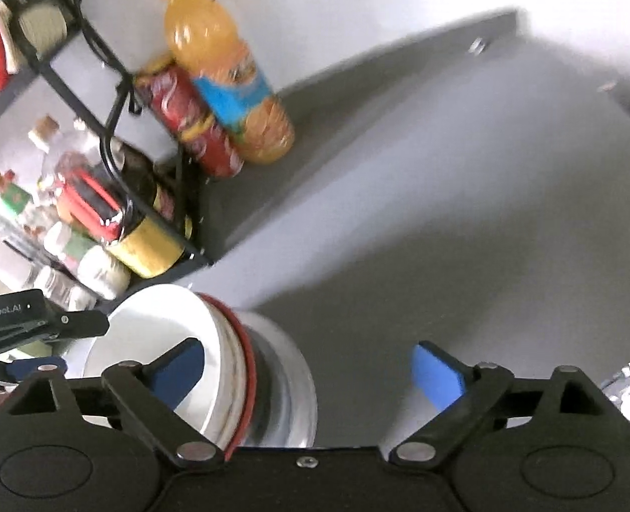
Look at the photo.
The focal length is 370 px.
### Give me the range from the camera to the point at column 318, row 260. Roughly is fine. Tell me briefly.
That's 397 millimeters.

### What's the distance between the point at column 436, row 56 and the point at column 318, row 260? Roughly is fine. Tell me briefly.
It's about 385 millimeters.

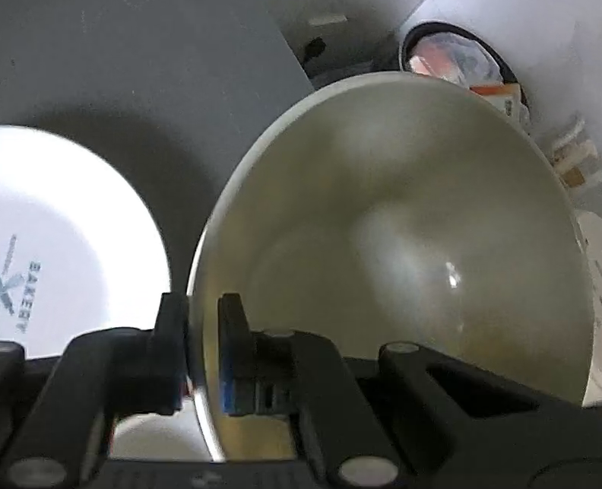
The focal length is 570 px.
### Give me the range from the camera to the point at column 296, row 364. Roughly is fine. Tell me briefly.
That's 97 millimeters.

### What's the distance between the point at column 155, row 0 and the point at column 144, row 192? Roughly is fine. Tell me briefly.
It's about 165 millimeters.

